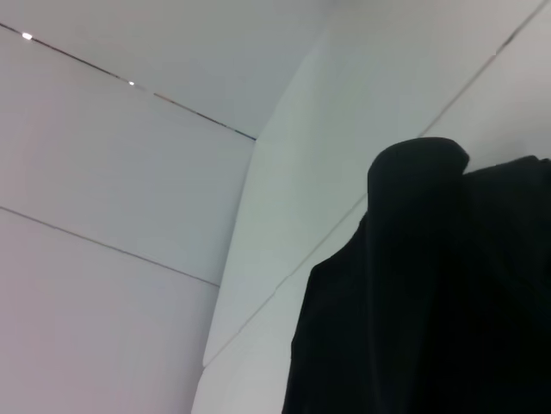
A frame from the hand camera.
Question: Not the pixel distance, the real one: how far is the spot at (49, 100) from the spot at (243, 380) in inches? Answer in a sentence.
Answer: The direct distance between the spot at (49, 100) and the spot at (243, 380) works out to 29.1 in.

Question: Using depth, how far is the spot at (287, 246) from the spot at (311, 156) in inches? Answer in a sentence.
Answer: distance from the spot at (287, 246) to the spot at (311, 156) is roughly 5.7 in

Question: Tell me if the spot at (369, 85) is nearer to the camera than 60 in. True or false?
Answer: true

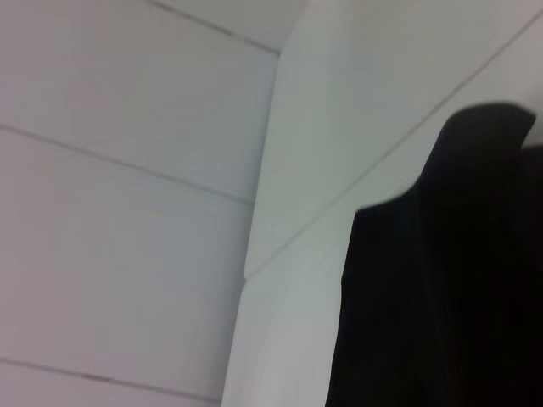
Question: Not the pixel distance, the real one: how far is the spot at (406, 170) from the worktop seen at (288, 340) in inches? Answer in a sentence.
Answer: The direct distance between the spot at (406, 170) and the worktop seen at (288, 340) works out to 11.0 in.

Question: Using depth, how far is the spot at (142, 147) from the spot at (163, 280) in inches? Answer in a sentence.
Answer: distance from the spot at (142, 147) to the spot at (163, 280) is roughly 10.5 in

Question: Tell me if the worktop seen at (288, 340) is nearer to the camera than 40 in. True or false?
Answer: true

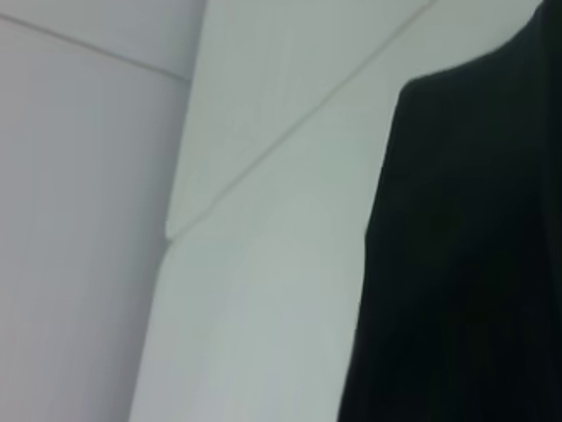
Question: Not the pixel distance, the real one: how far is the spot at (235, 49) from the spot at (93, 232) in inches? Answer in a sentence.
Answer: The direct distance between the spot at (235, 49) and the spot at (93, 232) works out to 8.4 in.

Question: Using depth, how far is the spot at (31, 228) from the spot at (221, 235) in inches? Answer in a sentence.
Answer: distance from the spot at (31, 228) to the spot at (221, 235) is roughly 9.3 in

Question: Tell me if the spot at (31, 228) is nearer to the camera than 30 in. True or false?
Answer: false

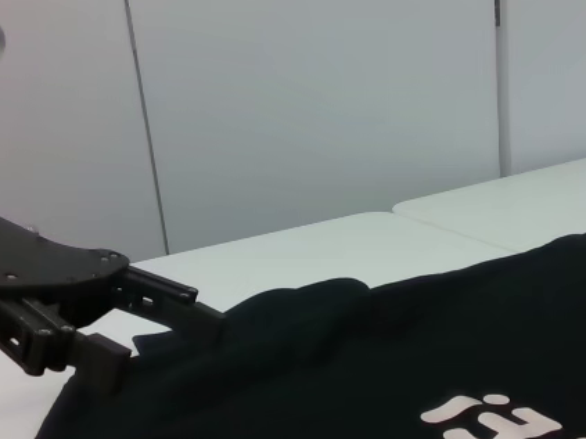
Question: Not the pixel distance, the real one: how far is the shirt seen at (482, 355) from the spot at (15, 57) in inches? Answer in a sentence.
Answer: The direct distance between the shirt seen at (482, 355) and the spot at (15, 57) works out to 20.0 in.

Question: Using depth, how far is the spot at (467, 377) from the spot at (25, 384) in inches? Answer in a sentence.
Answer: distance from the spot at (467, 377) to the spot at (25, 384) is roughly 10.9 in

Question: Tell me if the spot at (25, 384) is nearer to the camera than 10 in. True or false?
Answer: false

